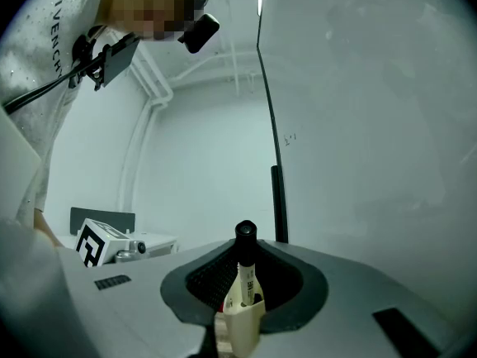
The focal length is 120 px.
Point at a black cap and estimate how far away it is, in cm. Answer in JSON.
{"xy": [246, 244], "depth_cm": 9.5}
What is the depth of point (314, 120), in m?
0.13
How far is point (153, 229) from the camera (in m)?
1.44
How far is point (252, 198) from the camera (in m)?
1.50
